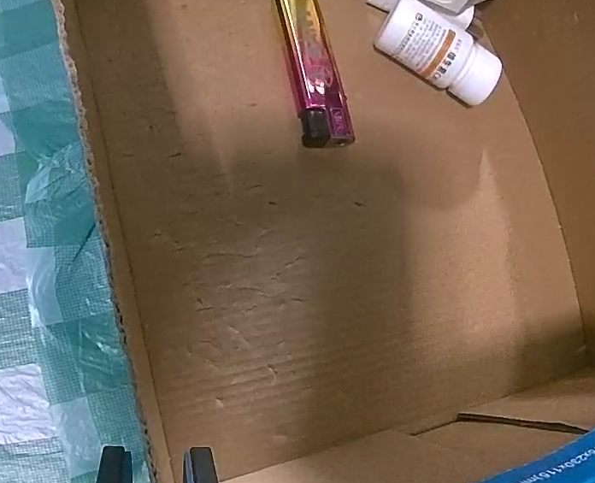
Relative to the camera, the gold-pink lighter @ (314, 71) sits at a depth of 225 mm.
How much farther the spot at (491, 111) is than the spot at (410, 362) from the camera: 46 mm.
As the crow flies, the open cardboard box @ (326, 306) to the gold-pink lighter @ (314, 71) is 102 mm.
